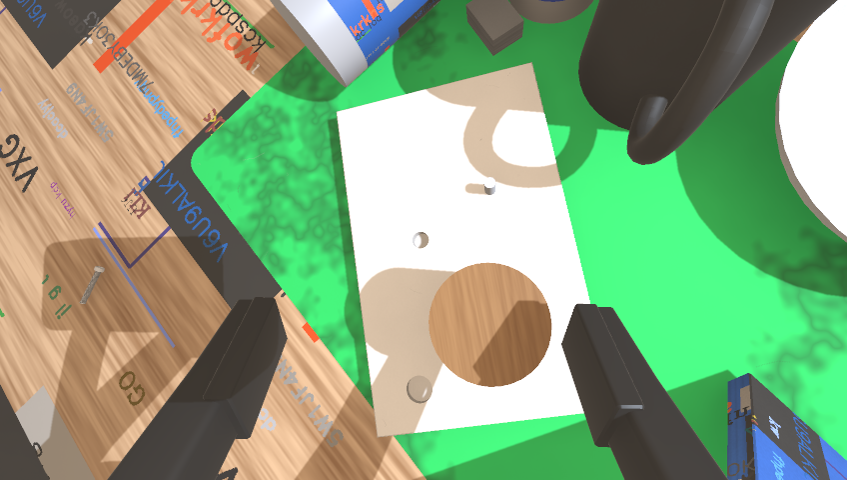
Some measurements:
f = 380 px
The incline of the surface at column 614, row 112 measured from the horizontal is 90°.
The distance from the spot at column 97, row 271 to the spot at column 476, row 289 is 228 mm.
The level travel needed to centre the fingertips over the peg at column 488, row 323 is 18 mm.
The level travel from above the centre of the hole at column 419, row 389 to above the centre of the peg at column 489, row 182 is 96 mm.
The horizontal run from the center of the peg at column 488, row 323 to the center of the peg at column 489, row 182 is 59 mm.
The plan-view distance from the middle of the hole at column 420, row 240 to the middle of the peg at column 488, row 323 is 48 mm.
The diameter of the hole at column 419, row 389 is 12 mm.
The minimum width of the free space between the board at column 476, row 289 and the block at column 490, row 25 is 16 mm.
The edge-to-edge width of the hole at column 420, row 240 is 8 mm.
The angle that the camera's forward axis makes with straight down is 14°.
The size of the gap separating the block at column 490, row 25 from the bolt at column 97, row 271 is 251 mm.
